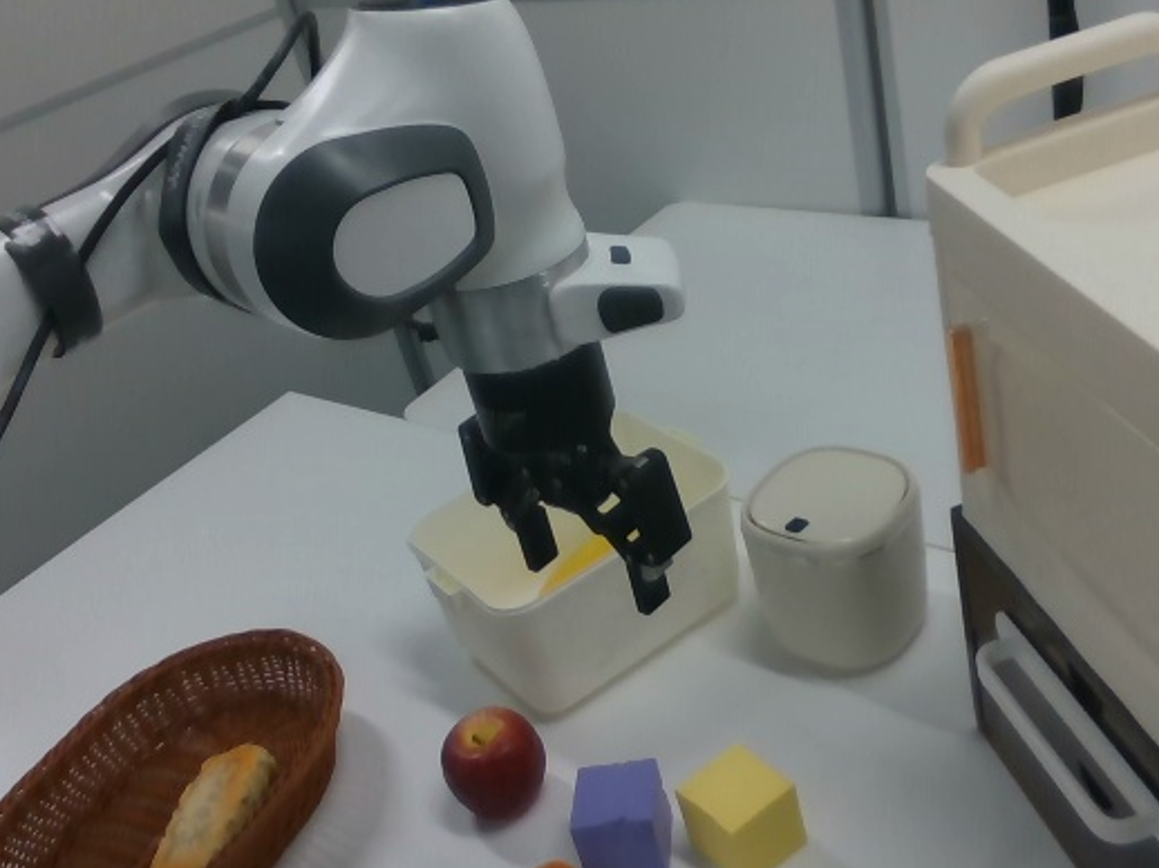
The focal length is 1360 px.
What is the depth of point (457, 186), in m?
0.596
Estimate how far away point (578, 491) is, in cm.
73.5
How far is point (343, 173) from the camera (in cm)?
56.7
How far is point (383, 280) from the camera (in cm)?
58.6
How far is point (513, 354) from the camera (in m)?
0.672
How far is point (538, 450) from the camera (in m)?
0.709
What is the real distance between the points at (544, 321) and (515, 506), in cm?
15.3
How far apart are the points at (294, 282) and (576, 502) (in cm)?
22.1
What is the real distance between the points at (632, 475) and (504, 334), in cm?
10.0
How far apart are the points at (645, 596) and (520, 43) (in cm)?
30.6
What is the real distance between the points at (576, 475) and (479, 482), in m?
0.093
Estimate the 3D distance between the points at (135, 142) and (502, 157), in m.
0.183
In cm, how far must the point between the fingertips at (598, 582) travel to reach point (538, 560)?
4.4
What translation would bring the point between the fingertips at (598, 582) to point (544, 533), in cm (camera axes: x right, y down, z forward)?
-3.3, -2.8, 2.0
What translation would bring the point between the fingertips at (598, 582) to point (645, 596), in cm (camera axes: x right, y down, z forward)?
2.7, 0.4, -4.3
